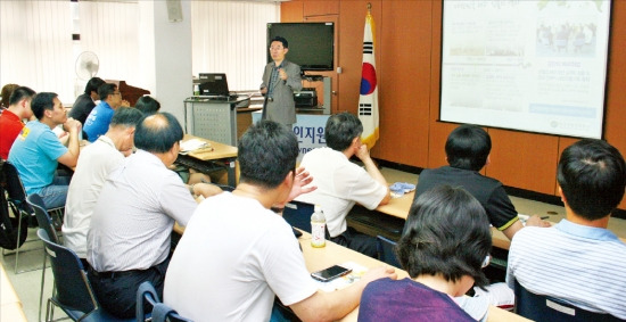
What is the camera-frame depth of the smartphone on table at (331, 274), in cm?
221.5
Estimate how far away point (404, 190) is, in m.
3.68
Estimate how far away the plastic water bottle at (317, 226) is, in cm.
257.0
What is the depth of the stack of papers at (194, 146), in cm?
507.4
